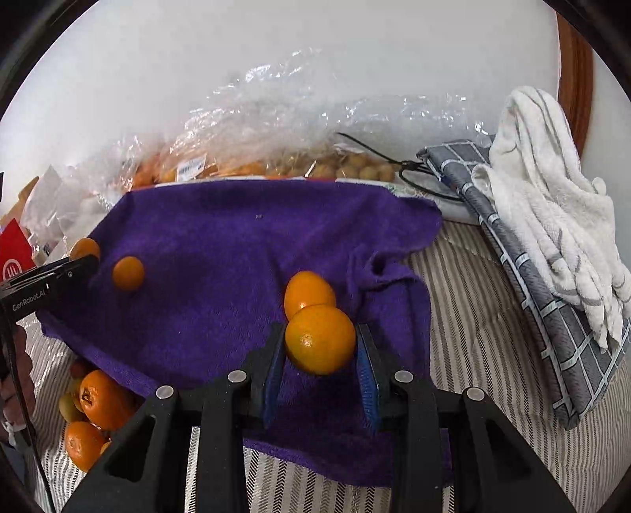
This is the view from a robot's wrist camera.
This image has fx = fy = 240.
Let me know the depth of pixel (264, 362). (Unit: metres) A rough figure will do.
0.08 m
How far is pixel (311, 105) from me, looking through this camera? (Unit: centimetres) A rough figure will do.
25 cm
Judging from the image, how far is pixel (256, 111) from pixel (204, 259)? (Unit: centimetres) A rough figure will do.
22 cm
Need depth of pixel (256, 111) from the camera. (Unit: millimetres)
278 mm
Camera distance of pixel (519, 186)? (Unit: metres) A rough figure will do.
0.15 m
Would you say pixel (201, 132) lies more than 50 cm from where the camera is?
no
